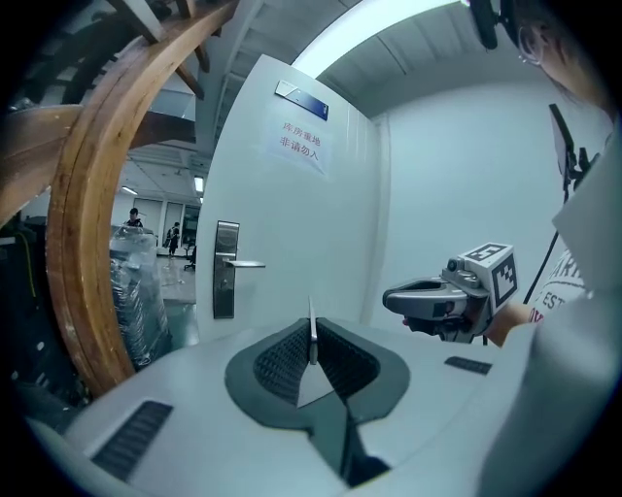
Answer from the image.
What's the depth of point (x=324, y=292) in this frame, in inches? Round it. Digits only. 28
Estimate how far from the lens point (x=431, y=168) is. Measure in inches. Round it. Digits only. 25
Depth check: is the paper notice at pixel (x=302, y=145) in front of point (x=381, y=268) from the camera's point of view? Yes
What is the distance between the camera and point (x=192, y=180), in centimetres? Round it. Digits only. 279
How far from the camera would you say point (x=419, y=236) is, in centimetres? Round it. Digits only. 70
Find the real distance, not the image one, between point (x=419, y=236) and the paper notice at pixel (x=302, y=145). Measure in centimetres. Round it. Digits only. 76
